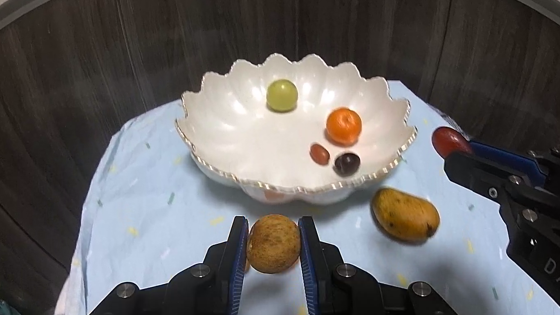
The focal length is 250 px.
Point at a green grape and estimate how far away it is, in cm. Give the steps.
Pixel: (281, 92)
Opposite edges: (266, 95), (297, 95)
Size in pixels = 297 - 266 = 31 px
True size ≈ 4.5 cm
Distance = focal length * true size / size in pixels = 250 * 4.5 / 31 = 36.3 cm
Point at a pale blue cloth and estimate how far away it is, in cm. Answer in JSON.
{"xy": [153, 216], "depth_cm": 24.2}
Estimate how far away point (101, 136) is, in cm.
39.8
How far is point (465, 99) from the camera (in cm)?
37.9
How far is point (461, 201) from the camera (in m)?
0.24
